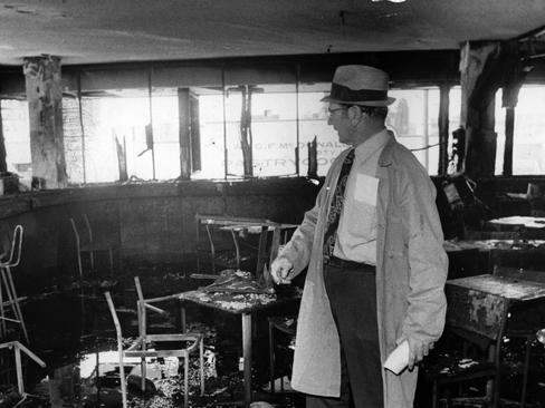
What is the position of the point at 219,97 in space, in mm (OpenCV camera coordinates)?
(-1208, -2434, 12649)

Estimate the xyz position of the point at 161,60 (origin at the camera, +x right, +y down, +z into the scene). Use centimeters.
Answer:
(-230, -297, 1149)

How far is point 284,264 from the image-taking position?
10.3 ft

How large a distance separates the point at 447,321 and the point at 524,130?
382 inches

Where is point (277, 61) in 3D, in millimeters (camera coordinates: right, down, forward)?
(107, -2976, 11562)

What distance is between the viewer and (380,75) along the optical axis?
2789mm

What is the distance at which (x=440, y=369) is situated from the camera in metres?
3.62

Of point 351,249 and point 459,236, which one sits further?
point 459,236

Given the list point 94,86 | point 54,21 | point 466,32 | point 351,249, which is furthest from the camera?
point 94,86

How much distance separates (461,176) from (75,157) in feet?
27.2

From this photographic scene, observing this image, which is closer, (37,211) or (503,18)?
(503,18)

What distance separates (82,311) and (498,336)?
6032 mm

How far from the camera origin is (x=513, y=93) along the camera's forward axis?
9.87 meters

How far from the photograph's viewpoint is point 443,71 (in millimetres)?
11335

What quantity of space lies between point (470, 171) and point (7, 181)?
811 centimetres

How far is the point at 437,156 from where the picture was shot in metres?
12.3

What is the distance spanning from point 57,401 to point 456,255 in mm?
4048

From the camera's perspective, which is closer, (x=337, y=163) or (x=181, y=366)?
(x=337, y=163)

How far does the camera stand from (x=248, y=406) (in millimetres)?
4387

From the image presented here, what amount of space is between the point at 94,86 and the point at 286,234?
6.14 metres

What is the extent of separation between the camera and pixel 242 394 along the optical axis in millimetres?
4959

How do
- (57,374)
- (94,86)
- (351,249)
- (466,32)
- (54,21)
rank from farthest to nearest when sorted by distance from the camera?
(94,86), (466,32), (54,21), (57,374), (351,249)

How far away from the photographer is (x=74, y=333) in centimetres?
680
